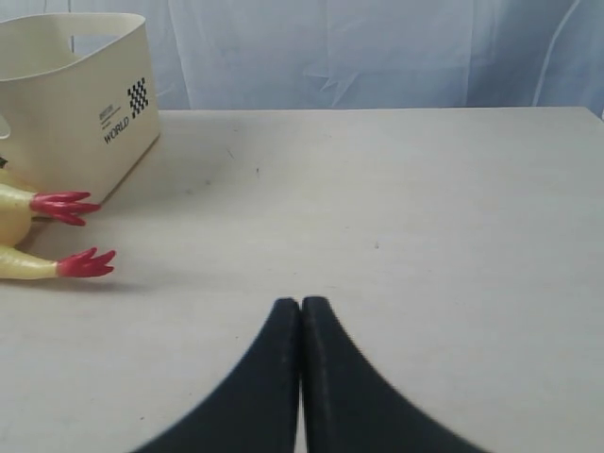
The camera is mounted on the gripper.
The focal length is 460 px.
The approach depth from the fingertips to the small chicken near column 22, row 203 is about 0.24 metres.
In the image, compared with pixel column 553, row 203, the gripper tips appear lower.
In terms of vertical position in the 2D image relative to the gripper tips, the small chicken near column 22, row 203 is further up.
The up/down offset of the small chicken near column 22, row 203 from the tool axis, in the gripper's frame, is 0.05 metres down.
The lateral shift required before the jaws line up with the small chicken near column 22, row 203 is 0.21 metres to the left.
